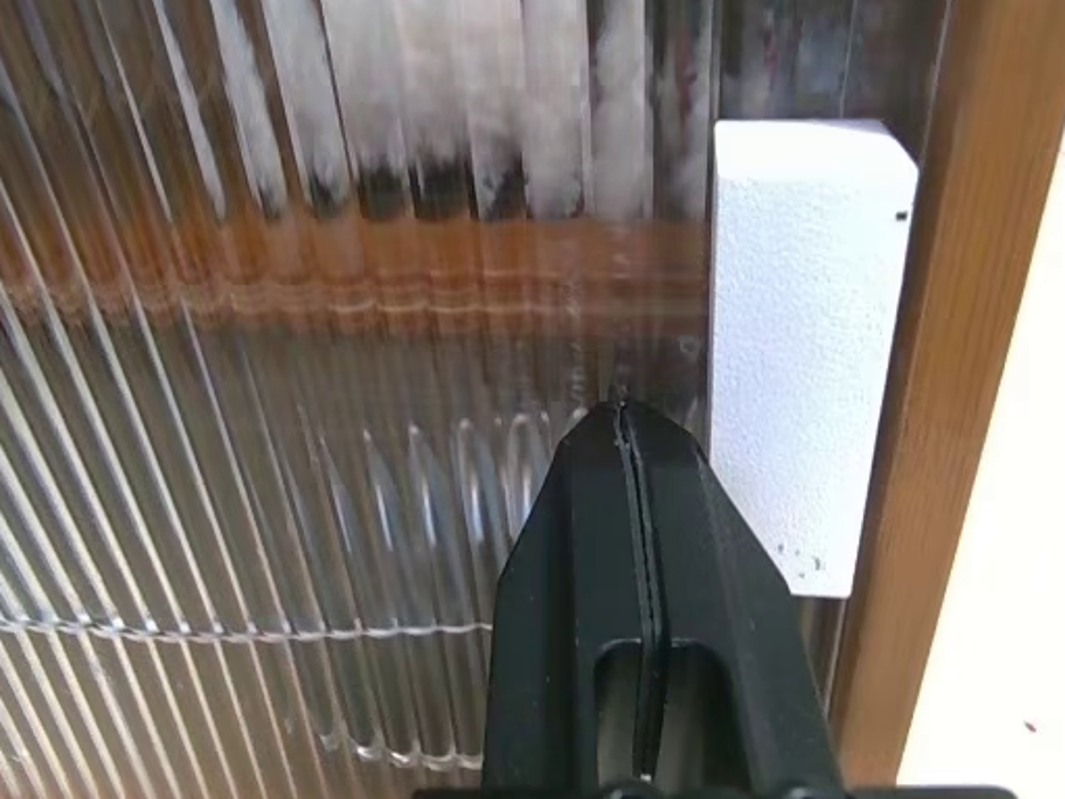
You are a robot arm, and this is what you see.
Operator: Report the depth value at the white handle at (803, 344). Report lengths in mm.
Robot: Roughly 86 millimeters.
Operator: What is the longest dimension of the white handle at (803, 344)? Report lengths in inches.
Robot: Probably 2.2 inches.
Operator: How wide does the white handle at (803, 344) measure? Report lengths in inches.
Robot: About 0.7 inches across.
